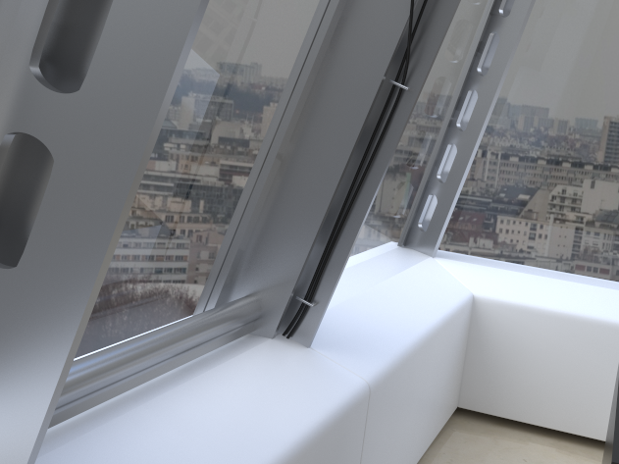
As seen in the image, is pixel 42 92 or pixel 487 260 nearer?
pixel 42 92

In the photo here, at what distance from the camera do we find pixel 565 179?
172 inches

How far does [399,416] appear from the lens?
10.2 ft

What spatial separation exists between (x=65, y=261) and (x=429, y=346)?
7.35 feet

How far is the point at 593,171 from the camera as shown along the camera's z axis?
4.31 m

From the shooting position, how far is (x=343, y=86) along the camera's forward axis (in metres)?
2.50

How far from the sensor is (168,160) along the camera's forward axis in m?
2.04

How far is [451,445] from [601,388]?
2.55 feet

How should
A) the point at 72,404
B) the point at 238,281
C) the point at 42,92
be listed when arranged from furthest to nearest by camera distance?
the point at 238,281, the point at 72,404, the point at 42,92

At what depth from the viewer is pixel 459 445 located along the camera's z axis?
3957 mm

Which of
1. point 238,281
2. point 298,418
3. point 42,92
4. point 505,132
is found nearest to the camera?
point 42,92

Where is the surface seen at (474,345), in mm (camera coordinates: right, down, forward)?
(814, 563, 4262)

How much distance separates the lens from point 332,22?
245 cm

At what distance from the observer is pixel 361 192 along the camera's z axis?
2.60 metres

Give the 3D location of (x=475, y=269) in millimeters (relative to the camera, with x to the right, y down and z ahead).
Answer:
(862, 194, 4480)

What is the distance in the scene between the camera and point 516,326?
13.7 ft

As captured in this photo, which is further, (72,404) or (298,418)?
(298,418)

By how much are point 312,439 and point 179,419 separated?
15.0 inches

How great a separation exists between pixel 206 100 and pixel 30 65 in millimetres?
733

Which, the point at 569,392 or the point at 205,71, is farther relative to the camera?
the point at 569,392

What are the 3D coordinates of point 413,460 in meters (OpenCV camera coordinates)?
(0.42, 0.91, 3.48)

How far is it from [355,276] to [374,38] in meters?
1.54

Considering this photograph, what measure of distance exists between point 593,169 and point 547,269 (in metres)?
0.62
